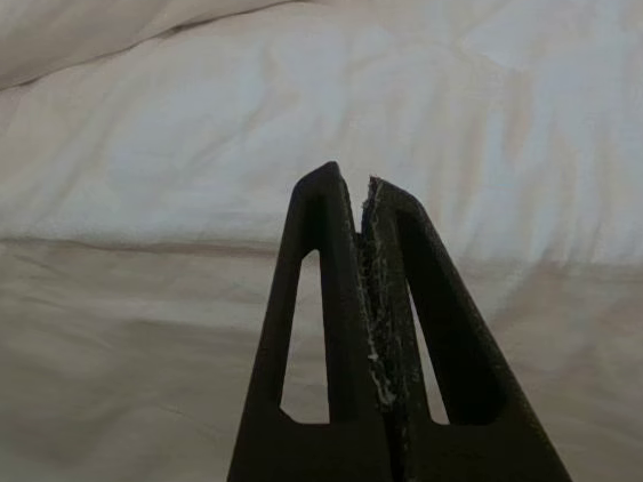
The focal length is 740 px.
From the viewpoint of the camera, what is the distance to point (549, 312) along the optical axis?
37.6 centimetres

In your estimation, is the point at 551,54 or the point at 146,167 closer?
the point at 146,167

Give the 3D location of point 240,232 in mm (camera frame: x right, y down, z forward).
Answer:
(-41, -4, 368)

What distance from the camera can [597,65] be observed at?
1.406 feet

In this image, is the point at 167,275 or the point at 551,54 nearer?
the point at 167,275

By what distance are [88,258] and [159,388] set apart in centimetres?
9.3

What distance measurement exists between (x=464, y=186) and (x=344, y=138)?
0.065m

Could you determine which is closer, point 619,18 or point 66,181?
point 66,181

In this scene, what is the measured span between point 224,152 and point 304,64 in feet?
0.244

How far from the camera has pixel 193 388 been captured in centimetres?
42.2

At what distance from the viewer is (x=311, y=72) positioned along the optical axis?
1.336ft

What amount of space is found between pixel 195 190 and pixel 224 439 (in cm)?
17.0

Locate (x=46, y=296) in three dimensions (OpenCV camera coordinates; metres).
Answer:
(-0.146, 0.030, 0.389)

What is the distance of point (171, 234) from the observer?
14.51 inches

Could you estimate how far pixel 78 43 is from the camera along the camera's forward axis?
39.4 cm

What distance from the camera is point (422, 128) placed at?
388 millimetres

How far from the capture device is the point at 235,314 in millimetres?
386

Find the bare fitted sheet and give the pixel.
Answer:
[602,115]
